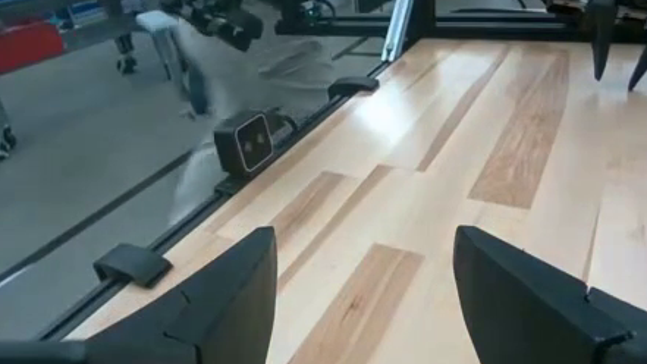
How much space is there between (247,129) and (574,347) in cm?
37.8

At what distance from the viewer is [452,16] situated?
74.9cm

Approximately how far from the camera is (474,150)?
415mm

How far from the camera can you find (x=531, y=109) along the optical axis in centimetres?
46.9

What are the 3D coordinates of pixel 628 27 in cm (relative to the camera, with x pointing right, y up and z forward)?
(37.4, 19.0, 57.4)

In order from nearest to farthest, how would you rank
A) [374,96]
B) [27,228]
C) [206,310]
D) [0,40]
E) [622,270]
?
[206,310] < [622,270] < [374,96] < [27,228] < [0,40]

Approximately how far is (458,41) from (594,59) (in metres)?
0.211

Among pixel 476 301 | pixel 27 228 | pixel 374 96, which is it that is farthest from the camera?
pixel 27 228

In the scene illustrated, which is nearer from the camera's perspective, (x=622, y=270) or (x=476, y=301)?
(x=476, y=301)

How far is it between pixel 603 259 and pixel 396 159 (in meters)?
0.180

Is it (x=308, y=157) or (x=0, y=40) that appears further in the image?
(x=0, y=40)

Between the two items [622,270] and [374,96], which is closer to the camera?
[622,270]

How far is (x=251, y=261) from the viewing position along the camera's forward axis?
0.281 ft

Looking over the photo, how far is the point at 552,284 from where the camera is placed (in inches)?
3.01

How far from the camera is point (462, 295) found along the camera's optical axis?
0.330 ft

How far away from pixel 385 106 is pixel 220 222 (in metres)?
0.235

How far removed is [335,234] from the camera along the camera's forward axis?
0.343 metres

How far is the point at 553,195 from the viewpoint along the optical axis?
347 millimetres

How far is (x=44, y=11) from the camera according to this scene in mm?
3342

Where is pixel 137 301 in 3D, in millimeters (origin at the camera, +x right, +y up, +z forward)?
(-123, -79, 318)

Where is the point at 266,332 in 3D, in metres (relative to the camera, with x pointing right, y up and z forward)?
(-0.011, -0.029, 0.095)

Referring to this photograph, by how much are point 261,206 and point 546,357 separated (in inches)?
12.89

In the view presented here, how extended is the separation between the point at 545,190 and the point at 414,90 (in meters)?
0.233
